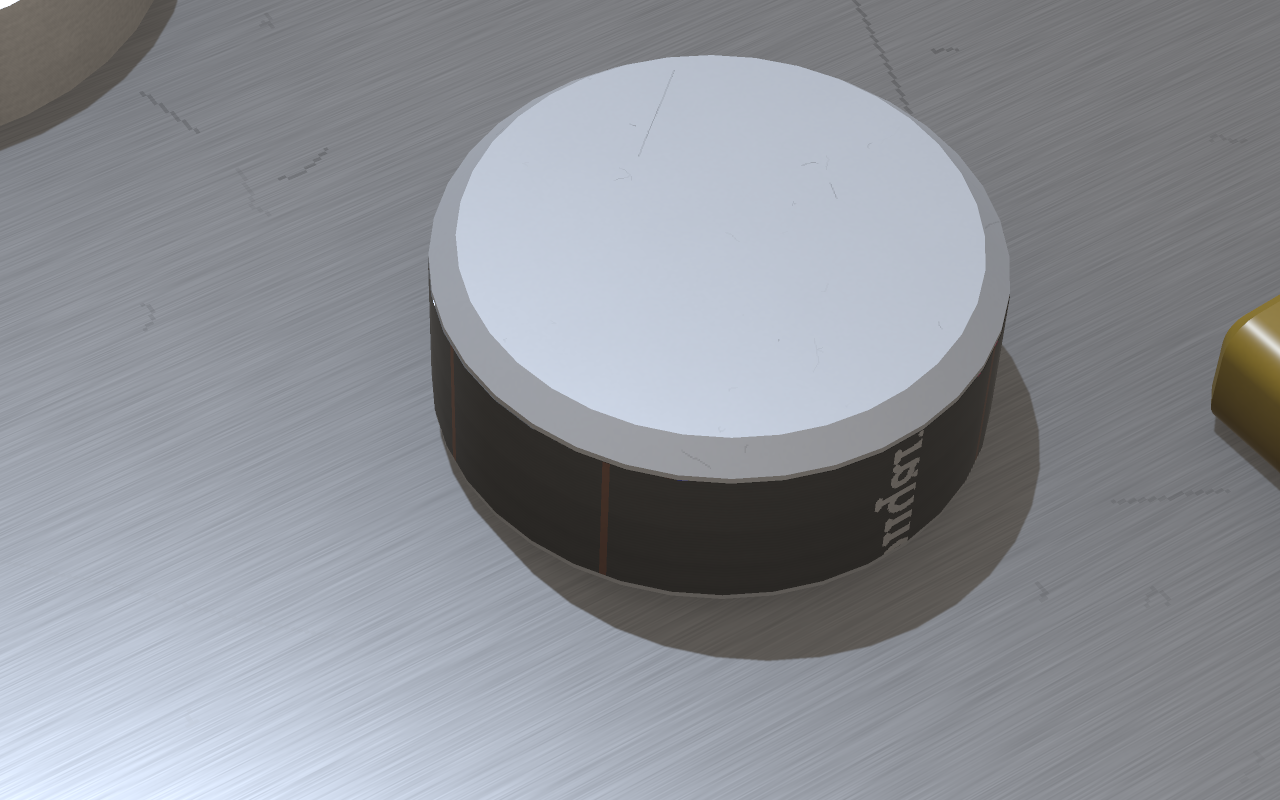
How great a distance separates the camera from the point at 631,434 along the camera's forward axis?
437 millimetres

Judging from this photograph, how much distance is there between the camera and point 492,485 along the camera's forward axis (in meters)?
0.46

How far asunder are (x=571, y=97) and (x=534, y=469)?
63mm

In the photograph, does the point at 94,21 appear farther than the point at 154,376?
Yes

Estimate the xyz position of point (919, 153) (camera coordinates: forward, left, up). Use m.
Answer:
(0.474, -0.042, 0.037)

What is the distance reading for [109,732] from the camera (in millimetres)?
443

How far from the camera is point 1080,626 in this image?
0.46 m

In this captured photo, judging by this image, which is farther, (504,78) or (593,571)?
(504,78)

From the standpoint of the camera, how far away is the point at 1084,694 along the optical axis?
0.45 meters

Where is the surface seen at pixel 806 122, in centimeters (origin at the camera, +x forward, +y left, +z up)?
(47.7, -2.5, 4.2)

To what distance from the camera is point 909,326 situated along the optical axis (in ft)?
1.48

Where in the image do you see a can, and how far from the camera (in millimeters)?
[715,325], 450 millimeters

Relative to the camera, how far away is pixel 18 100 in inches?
20.48

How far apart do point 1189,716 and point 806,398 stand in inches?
2.82

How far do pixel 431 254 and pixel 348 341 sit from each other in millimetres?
36

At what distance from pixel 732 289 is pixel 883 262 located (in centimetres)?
2.3

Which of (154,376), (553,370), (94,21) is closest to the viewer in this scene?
(553,370)

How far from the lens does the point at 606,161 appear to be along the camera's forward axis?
0.47 metres
